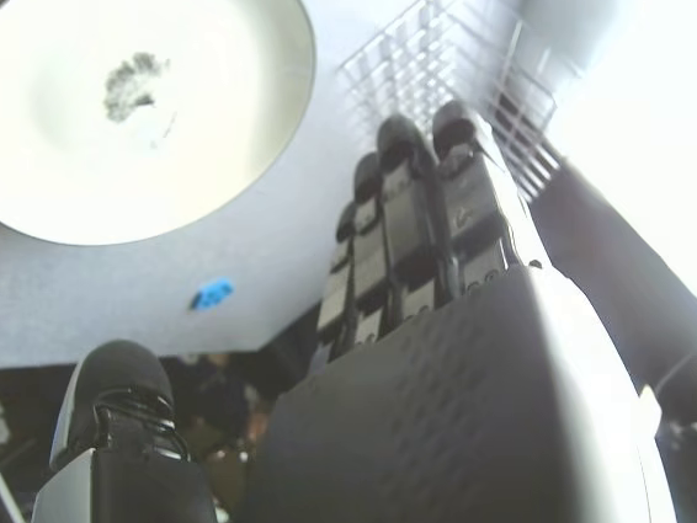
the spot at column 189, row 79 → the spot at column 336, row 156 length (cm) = 21
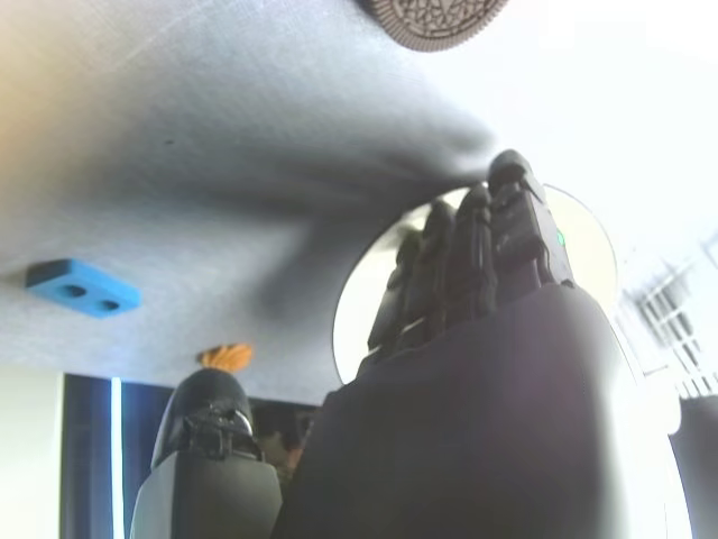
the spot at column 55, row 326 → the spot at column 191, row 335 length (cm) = 8
